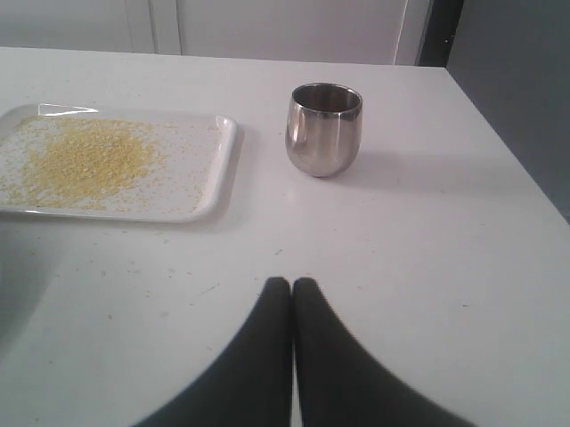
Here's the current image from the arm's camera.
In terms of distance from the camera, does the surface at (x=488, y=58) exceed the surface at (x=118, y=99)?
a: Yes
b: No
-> a
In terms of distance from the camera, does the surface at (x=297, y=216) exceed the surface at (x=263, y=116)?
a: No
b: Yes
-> a
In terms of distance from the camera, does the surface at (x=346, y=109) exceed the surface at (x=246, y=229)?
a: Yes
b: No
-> a
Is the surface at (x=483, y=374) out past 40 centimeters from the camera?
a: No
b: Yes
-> a
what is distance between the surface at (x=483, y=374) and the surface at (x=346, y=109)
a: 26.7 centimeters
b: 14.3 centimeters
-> a
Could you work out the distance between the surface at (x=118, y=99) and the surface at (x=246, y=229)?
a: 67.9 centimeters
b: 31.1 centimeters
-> b
